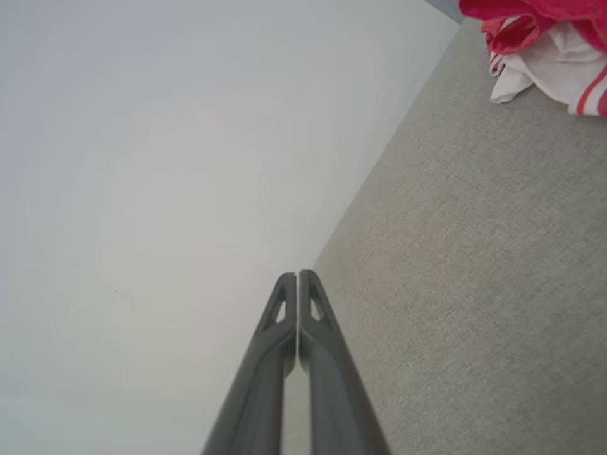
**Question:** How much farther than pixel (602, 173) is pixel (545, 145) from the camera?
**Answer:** roughly 3.5 centimeters

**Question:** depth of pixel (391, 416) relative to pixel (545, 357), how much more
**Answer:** roughly 7.1 centimeters

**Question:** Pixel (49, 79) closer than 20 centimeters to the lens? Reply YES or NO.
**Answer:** NO

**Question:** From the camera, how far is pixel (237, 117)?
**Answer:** roughly 54.5 centimeters

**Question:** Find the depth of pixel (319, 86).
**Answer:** roughly 54.1 centimeters

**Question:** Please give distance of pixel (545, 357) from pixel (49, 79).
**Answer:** roughly 65.5 centimeters

